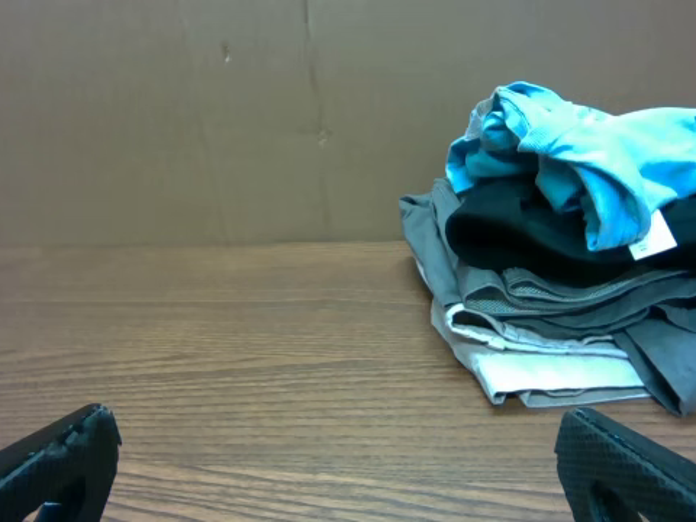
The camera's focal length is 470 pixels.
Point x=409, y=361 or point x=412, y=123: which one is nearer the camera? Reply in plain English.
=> Of point x=409, y=361 and point x=412, y=123, the one in front from the camera's view is point x=409, y=361.
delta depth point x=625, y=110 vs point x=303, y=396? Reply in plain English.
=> Point x=625, y=110 is more remote from the camera than point x=303, y=396 by 17.1 centimetres.
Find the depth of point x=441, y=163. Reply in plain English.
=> Point x=441, y=163 is at a depth of 59.2 centimetres.
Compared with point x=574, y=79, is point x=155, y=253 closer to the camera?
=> no
